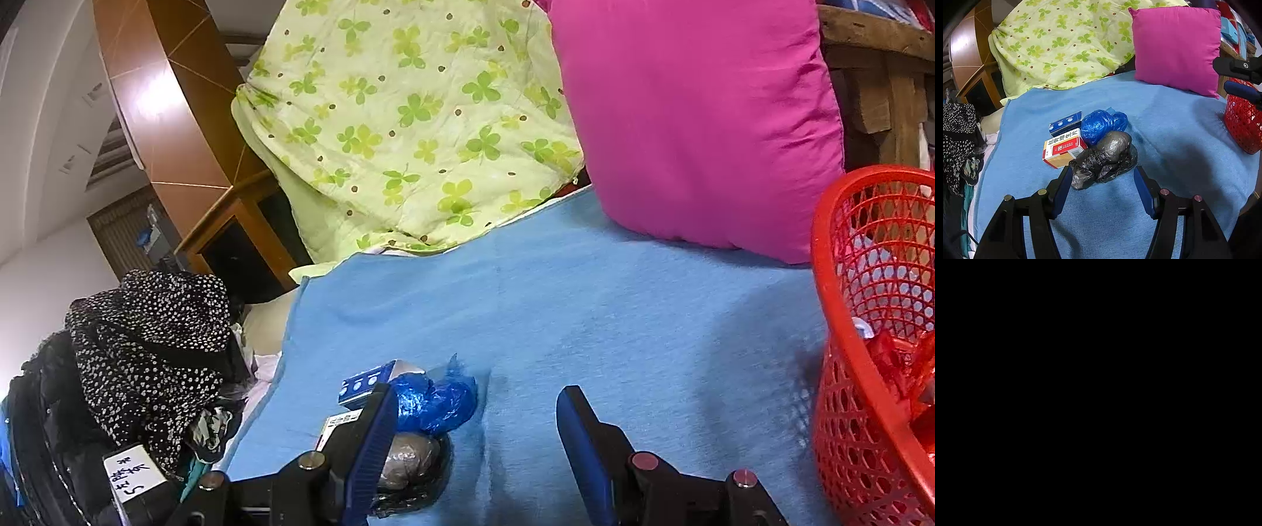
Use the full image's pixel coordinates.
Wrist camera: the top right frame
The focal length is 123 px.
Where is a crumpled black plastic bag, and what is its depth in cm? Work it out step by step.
Pixel: (1105, 157)
Endpoints: (1092, 146), (1111, 180)
Apparent size = sqrt((1111 - 1092)^2 + (180 - 146)^2) = 39 px
True size: about 5.8 cm
Depth = focal length * true size / apparent size = 123 * 5.8 / 39 = 18.3 cm
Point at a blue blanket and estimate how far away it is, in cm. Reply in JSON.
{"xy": [1162, 127], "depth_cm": 25.0}
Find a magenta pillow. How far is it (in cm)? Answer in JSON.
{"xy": [1176, 48], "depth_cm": 26.9}
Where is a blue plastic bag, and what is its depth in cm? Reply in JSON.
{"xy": [1100, 124], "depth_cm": 21.5}
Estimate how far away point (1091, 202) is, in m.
0.171
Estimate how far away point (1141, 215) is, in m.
0.138
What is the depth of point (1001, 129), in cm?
44.5
